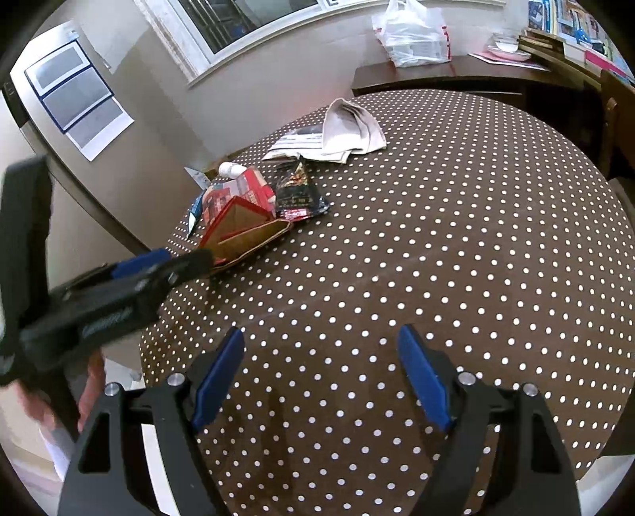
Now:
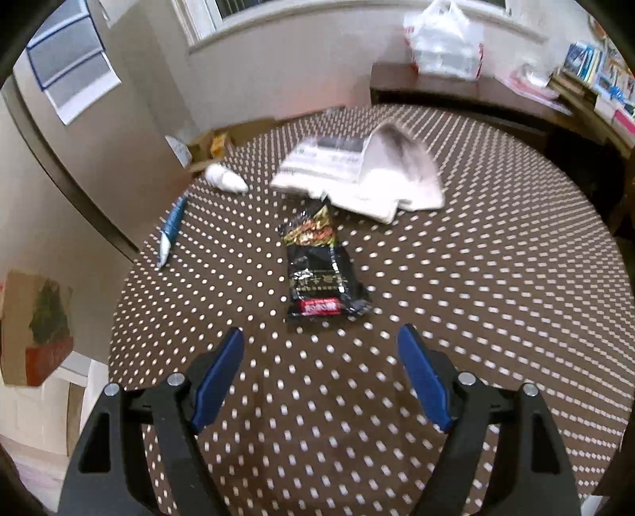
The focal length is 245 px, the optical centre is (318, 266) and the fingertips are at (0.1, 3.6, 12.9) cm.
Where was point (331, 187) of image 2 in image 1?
[303, 152]
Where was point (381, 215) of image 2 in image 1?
[337, 159]
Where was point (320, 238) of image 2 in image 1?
[298, 182]
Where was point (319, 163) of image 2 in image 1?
[297, 142]
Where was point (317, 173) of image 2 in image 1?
[295, 148]
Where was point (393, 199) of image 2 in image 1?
[347, 149]
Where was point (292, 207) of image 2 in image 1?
[281, 175]
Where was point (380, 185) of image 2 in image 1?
[339, 144]
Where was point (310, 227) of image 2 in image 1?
[292, 178]
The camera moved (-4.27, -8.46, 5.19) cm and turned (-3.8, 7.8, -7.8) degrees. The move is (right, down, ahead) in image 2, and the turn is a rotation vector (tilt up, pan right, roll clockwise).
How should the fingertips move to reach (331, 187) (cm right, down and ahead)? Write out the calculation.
Match in image 1: (303, 152)
Lens distortion: too large to triangulate
Estimated depth: about 19.2 cm
Right of the camera: about 1.0 cm
Down from the camera: about -6.4 cm
Offset = (right, down, depth) - fingertips = (1.0, -6.4, 19.2) - (0.1, 3.6, 12.9) = (0.9, -10.0, 6.3) cm
Is that point where the fingertips would close? no
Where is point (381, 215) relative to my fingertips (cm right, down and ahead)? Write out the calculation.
Match in image 1: (337, 159)
Lens distortion: too large to triangulate
Estimated depth: about 17.5 cm
Right of the camera: about 4.7 cm
Down from the camera: about -3.8 cm
Offset = (right, down, depth) - fingertips = (4.7, -3.8, 17.5) - (0.1, 3.6, 12.9) = (4.6, -7.4, 4.6) cm
Is that point where the fingertips would close? no
